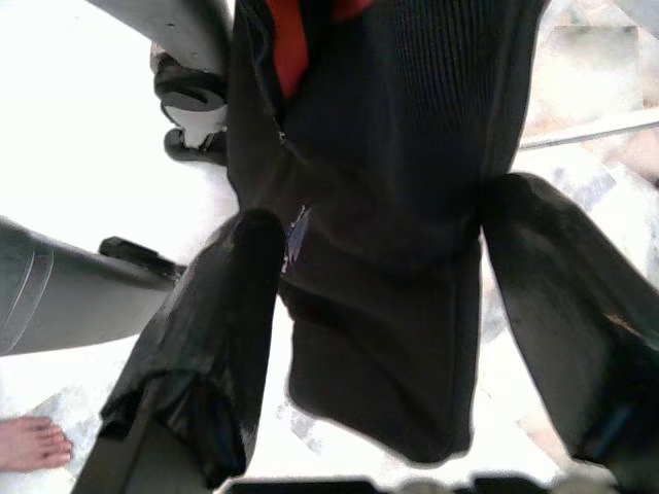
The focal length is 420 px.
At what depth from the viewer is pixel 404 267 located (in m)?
0.109

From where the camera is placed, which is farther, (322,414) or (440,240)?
(322,414)

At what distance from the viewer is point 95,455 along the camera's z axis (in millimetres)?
60

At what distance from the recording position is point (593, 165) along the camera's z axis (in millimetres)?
907

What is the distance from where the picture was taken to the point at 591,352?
6.2 cm

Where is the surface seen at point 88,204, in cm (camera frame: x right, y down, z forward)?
(-44.0, -6.6, 75.5)

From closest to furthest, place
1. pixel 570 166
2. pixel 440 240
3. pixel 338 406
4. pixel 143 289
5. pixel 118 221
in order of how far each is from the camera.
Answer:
pixel 440 240
pixel 338 406
pixel 143 289
pixel 118 221
pixel 570 166

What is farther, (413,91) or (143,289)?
(143,289)

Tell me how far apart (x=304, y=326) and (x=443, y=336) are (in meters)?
0.055

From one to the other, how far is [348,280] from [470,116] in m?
0.061

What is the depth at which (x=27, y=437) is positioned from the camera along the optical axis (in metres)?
0.707

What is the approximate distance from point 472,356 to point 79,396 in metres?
0.824

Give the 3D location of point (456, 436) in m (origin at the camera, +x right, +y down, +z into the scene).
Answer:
(0.036, 0.056, 0.118)

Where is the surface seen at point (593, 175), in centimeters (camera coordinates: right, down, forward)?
(57.3, -14.2, 90.5)

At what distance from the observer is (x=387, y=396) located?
0.424 ft

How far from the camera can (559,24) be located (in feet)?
3.025

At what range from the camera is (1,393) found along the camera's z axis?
0.722 metres

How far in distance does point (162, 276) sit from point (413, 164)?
1.242 feet

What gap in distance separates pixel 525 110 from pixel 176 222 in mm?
753

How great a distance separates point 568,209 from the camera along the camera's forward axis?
3.02 inches

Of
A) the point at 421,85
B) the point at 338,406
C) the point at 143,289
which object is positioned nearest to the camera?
the point at 421,85

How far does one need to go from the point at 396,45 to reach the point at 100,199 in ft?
2.654

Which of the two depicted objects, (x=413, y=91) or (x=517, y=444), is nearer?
(x=413, y=91)
